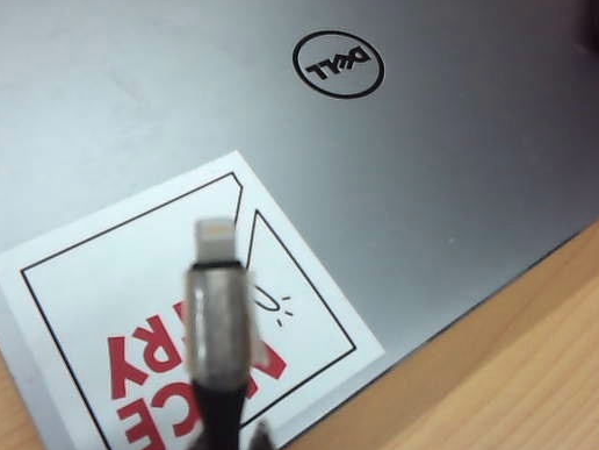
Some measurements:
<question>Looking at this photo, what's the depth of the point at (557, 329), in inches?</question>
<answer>8 in</answer>
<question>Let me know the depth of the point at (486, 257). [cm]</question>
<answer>19 cm</answer>
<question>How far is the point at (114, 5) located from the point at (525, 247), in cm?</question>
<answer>19 cm</answer>
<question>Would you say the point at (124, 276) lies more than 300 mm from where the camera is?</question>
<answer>no</answer>
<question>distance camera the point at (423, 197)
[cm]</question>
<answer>20 cm</answer>
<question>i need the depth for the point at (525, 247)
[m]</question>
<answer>0.20 m</answer>
